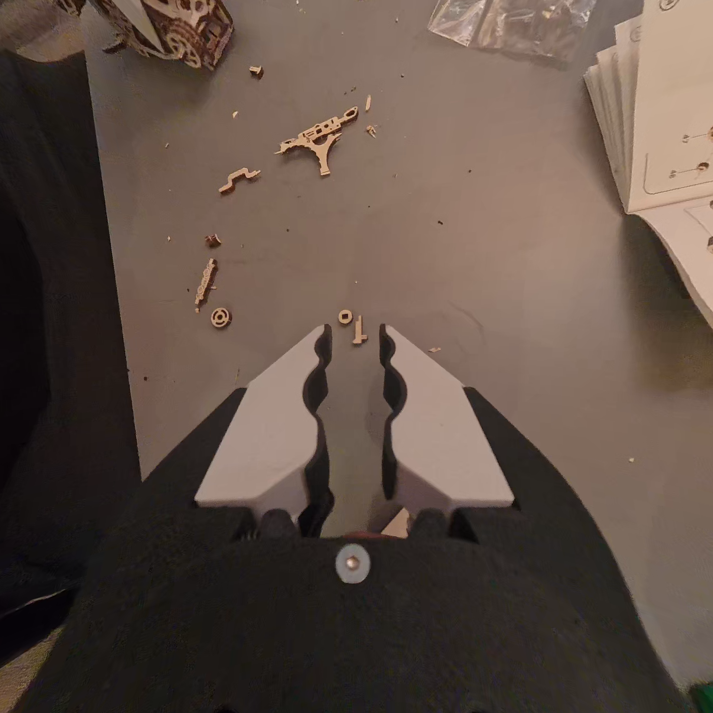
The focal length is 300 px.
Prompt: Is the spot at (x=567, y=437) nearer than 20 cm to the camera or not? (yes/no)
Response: yes

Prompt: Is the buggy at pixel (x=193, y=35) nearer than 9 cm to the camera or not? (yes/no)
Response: no

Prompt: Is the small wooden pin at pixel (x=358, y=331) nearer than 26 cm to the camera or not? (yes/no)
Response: yes

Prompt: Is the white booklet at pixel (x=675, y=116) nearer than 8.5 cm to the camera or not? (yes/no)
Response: no

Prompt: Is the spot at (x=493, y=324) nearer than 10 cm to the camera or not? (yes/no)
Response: no

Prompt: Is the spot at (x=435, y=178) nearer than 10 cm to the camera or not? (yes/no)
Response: no

